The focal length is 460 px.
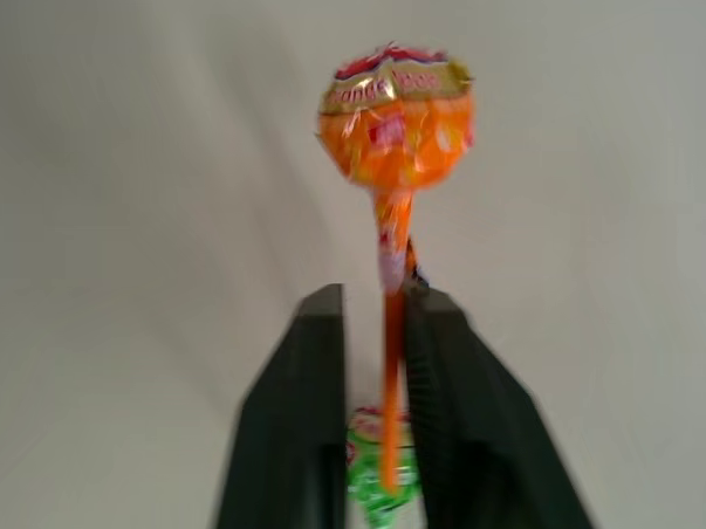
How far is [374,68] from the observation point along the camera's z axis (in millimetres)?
84

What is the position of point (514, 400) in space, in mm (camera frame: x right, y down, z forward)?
(23, 20, 67)

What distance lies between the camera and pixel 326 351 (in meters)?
0.073

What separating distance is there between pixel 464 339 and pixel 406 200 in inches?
1.11

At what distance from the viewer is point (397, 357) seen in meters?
0.097

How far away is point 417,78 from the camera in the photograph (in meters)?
0.084

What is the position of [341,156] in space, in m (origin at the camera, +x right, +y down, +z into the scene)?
(-0.002, -0.020, 0.085)

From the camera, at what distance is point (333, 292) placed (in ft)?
0.302

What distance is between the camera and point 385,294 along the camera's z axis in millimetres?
92

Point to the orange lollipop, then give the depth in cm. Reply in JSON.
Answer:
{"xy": [396, 112], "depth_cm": 8.1}

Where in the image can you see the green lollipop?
[374,478]

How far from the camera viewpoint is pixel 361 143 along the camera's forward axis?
8.2 centimetres

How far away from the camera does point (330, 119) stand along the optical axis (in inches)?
3.35
